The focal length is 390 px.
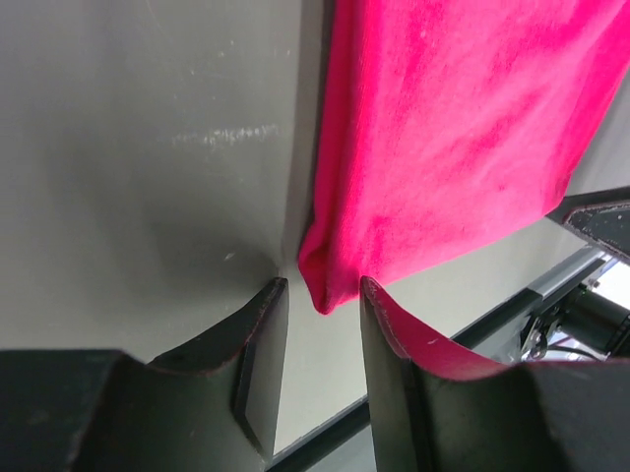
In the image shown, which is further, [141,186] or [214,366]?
[141,186]

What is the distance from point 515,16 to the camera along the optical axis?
0.138 m

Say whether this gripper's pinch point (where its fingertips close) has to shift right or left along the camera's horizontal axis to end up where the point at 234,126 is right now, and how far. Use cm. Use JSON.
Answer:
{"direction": "left", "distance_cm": 2.5}

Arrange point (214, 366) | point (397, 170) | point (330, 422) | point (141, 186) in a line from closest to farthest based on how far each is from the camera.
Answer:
1. point (214, 366)
2. point (141, 186)
3. point (397, 170)
4. point (330, 422)

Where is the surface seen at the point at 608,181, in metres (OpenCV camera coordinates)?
(0.291, -0.056, 0.384)

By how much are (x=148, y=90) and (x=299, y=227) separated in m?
0.070

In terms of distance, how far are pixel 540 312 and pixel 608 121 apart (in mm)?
213

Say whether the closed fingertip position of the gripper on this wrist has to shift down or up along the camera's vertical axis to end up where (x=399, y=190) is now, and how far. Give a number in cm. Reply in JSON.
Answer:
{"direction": "up", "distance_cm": 3.7}

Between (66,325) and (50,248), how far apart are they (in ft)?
0.081

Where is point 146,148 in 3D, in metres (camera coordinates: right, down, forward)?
(-0.044, -0.022, 0.096)

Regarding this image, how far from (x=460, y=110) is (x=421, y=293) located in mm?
122

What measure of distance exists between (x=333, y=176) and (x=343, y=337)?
0.102 metres

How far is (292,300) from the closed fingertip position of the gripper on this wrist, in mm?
18

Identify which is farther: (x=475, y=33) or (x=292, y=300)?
(x=292, y=300)

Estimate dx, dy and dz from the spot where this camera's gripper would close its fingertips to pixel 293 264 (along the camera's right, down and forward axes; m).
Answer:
(-0.011, -0.008, 0.001)

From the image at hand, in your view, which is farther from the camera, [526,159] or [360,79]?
[526,159]

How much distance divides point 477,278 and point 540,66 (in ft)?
0.525

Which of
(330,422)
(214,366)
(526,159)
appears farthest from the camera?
(330,422)

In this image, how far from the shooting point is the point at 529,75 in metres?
0.161

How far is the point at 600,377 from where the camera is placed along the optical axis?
0.032 meters

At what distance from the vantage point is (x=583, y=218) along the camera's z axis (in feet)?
0.784

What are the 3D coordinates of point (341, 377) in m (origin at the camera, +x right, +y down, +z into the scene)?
(0.012, 0.080, 0.220)

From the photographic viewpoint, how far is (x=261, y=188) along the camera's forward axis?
12.4 centimetres

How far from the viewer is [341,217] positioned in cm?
13.1

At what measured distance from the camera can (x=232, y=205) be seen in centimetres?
12.0

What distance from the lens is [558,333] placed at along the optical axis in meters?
0.480

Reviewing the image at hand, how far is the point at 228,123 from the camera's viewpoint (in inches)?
4.20
